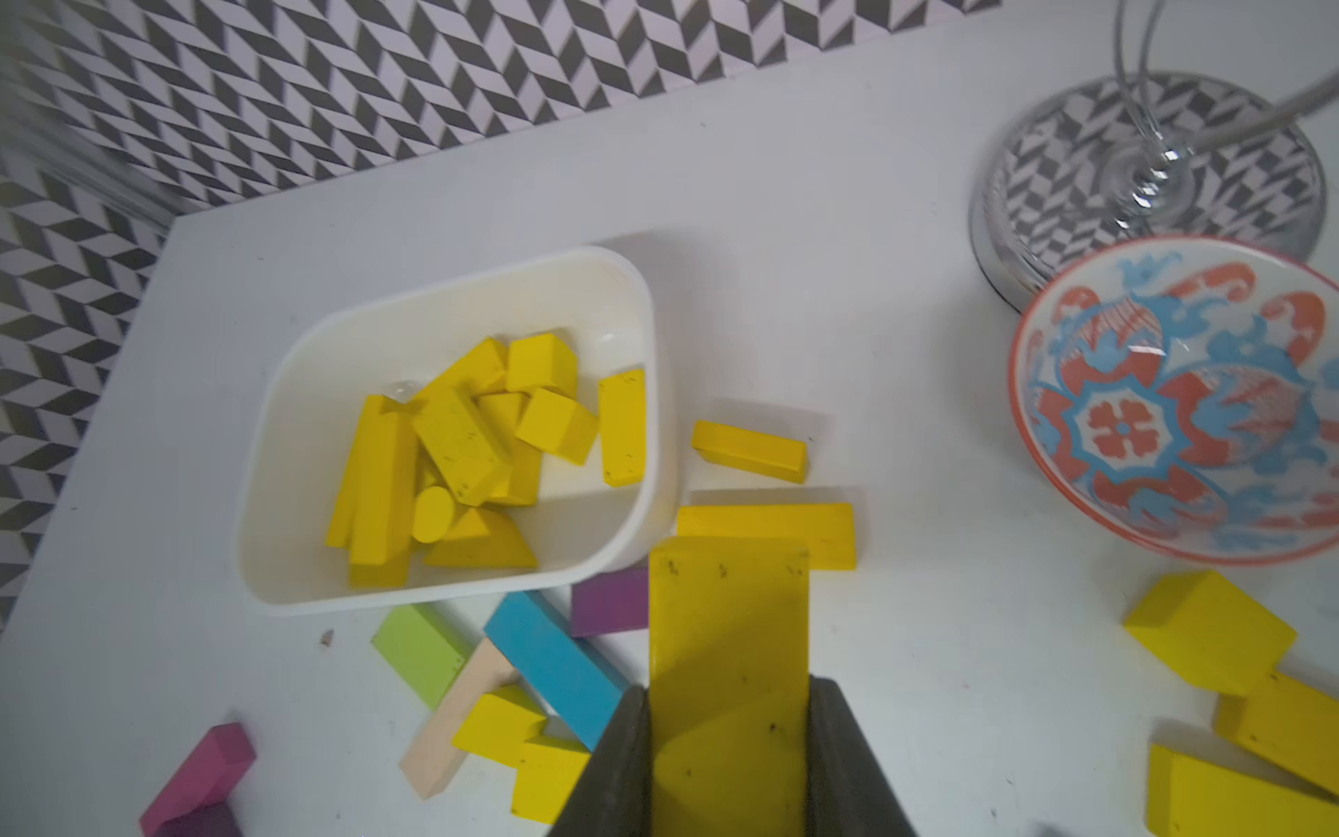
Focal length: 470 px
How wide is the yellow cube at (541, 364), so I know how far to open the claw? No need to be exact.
~41 millimetres

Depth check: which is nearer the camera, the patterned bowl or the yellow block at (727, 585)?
the yellow block

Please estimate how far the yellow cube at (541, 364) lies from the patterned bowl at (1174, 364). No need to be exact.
~318 millimetres

